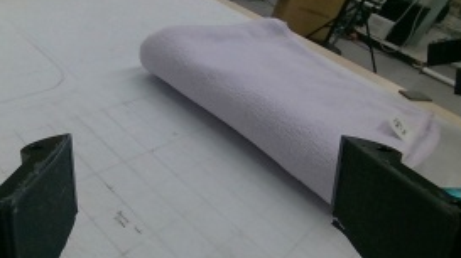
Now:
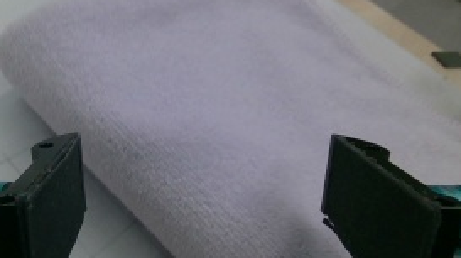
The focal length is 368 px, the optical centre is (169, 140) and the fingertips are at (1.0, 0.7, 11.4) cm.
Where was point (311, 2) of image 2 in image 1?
[299, 42]
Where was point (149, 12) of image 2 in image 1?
[211, 35]
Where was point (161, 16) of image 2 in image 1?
[217, 38]
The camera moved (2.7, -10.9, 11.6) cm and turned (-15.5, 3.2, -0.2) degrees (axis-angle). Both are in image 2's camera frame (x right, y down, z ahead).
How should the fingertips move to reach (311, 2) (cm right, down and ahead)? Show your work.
Match in image 1: (299, 42)
Lens distortion: small
Corrected for the turn = (299, 42) rotated by (15.5, -3.2, 0.2) degrees = (291, -72)
Parallax in y = -72 - 2 = -74 px
Pixels from centre = -72 - 140 = -212 px
Depth = (focal length * move down - pixels from centre * move ahead) / parallax = (368 * (-10.9) - (-212) * 11.6) / (-74) = (-4011.2 - (-2459.2)) / (-74) = -1552 / (-74) = 21.0 cm
Right of the camera = (x - centre x) * depth / focal length = (311 - 169) * 21.0 / 368 = 8.1 cm
Down from the camera = (y - centre y) * depth / focal length = (2 - 140) * 21.0 / 368 = -7.9 cm
Offset = (right, down, depth) - fingertips = (8.1, -7.9, 21.0) - (1.0, 0.7, 11.4) = (7.1, -8.6, 9.6) cm
Between the fingers? no
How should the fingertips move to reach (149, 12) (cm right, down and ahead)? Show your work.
Match in image 1: (211, 35)
Lens distortion: small
Corrected for the turn = (211, 35) rotated by (15.5, -3.2, 0.2) degrees = (195, -84)
Parallax in y = -84 - 12 = -96 px
Pixels from centre = -84 - 140 = -224 px
Depth = (focal length * move down - pixels from centre * move ahead) / parallax = (368 * (-10.9) - (-224) * 11.6) / (-96) = (-4011.2 - (-2598.4)) / (-96) = -1412.8 / (-96) = 14.7 cm
Right of the camera = (x - centre x) * depth / focal length = (149 - 169) * 14.7 / 368 = -0.8 cm
Down from the camera = (y - centre y) * depth / focal length = (12 - 140) * 14.7 / 368 = -5.1 cm
Offset = (right, down, depth) - fingertips = (-0.8, -5.1, 14.7) - (1.0, 0.7, 11.4) = (-1.8, -5.8, 3.3) cm
Between the fingers? no
